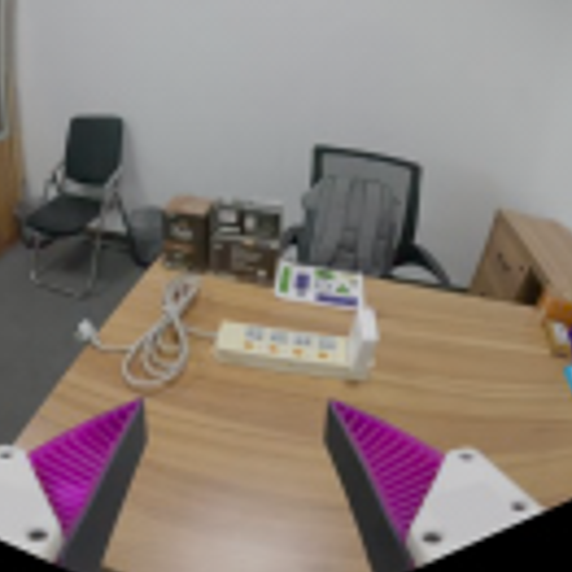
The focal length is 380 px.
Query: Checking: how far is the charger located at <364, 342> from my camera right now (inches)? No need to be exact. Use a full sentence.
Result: The charger located at <364, 342> has a depth from the camera of 22in.
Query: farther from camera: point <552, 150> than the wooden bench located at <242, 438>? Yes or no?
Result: Yes
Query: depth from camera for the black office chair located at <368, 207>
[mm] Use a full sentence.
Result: From the lens, the black office chair located at <368, 207> is about 1228mm away.
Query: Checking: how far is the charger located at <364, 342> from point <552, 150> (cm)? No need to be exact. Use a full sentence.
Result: The straight-line distance between the charger located at <364, 342> and point <552, 150> is 189cm.
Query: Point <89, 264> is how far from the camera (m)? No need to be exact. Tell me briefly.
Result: In camera coordinates, point <89, 264> has a depth of 2.01m.
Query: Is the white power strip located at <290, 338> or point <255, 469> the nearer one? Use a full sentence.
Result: Between the white power strip located at <290, 338> and point <255, 469>, the one that comes first in depth is point <255, 469>.
